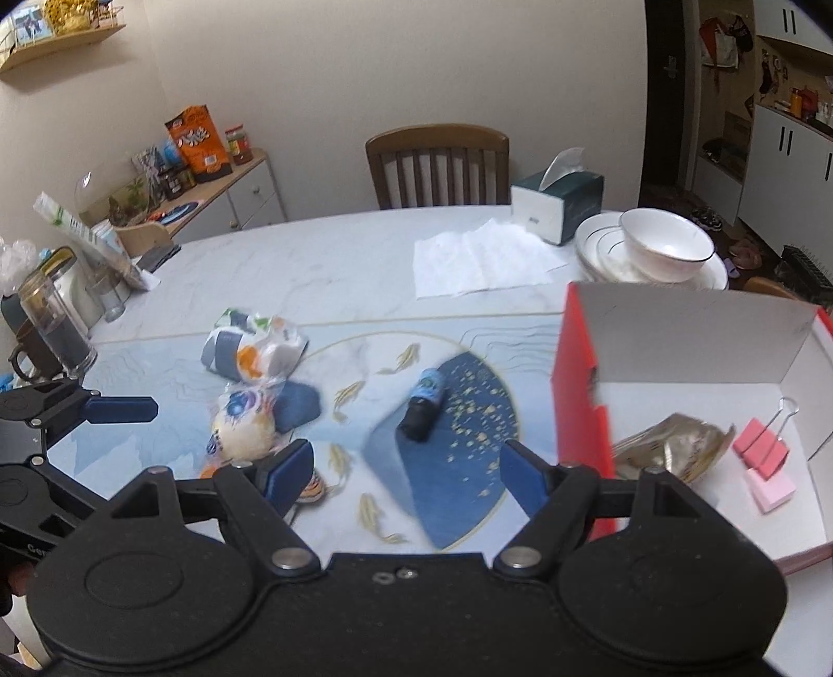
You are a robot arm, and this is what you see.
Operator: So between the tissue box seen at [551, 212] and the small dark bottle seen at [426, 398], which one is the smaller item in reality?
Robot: The small dark bottle
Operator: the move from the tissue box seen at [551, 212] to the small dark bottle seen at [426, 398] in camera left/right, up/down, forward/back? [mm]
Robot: Left: 177 mm, down: 227 mm, back: 159 mm
